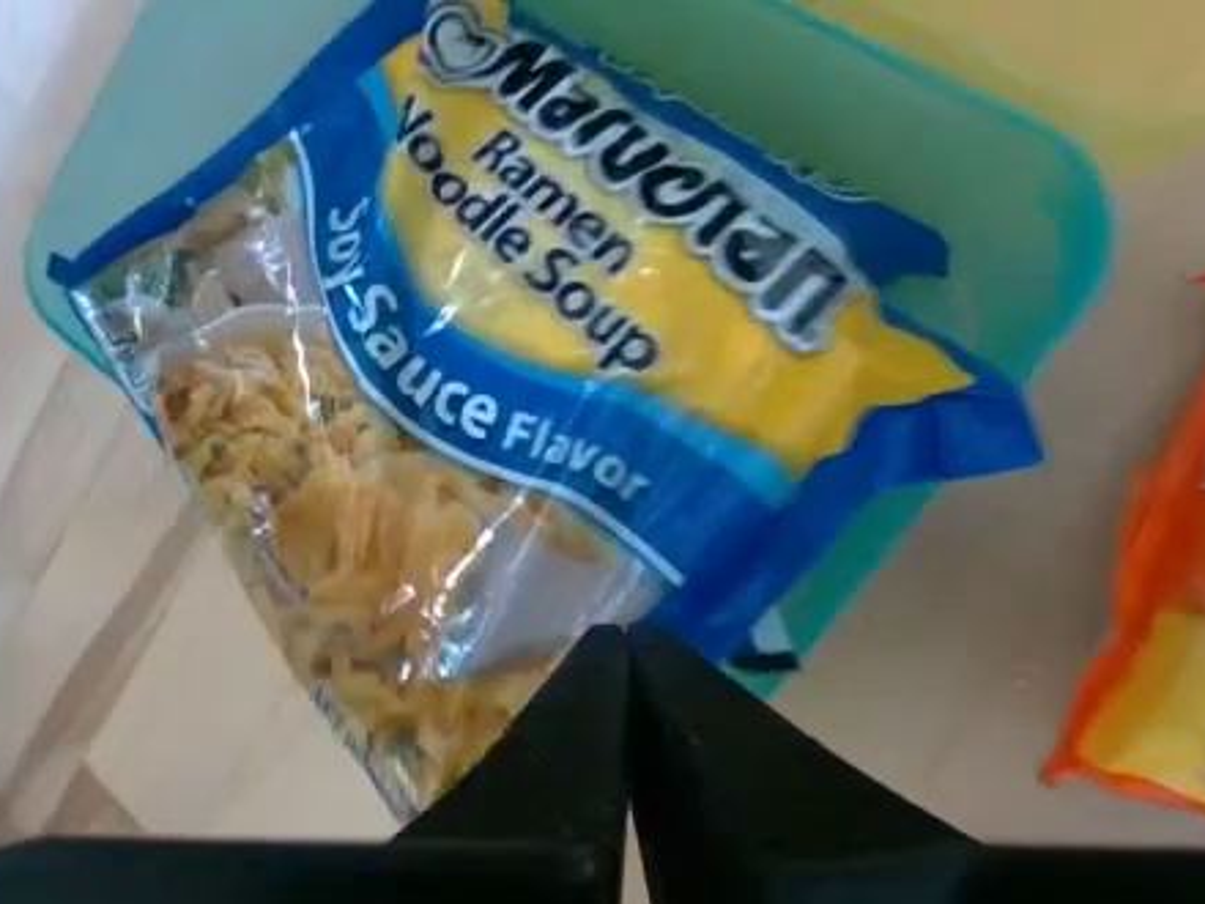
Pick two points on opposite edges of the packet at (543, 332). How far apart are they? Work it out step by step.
Actual span ≈ 11.9 cm
Opposite edges: (226, 533), (798, 172)
Span in pixels = √((798 − 226)² + (533 − 172)²) = 676 px
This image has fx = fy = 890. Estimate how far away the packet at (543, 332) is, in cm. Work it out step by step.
Depth = focal length × actual span / span in pixels = 890 × 11.9 / 676 = 15.7 cm
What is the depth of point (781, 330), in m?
0.137
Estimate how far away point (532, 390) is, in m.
0.146
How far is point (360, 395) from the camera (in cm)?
15.8
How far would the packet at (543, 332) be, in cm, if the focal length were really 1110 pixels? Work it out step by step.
Depth = focal length × actual span / span in pixels = 1110 × 11.9 / 676 = 19.5 cm
